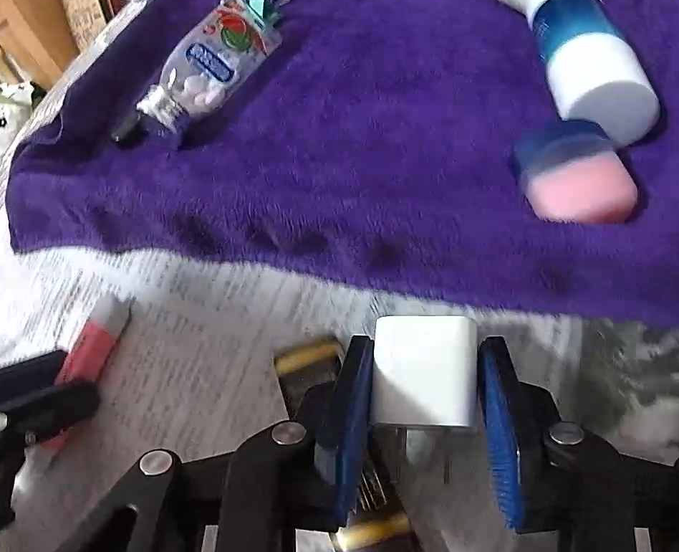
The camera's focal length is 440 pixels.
| distance camera to the point at (566, 39) | 125 mm |
| depth of the point at (260, 365) | 148 mm |
| d(the point at (314, 126), the point at (461, 483)) | 151 mm |
| the point at (562, 371) z distance from camera | 115 mm |
| the point at (371, 420) depth from viewpoint | 104 mm |
